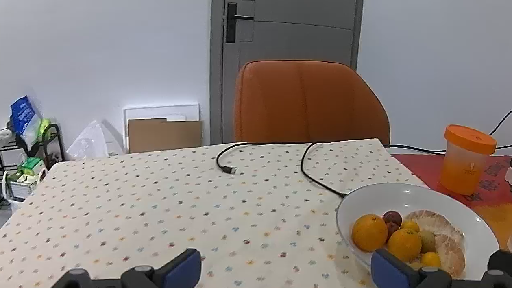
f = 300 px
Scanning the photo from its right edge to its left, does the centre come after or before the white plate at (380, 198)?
after
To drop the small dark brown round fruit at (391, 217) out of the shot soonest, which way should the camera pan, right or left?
left
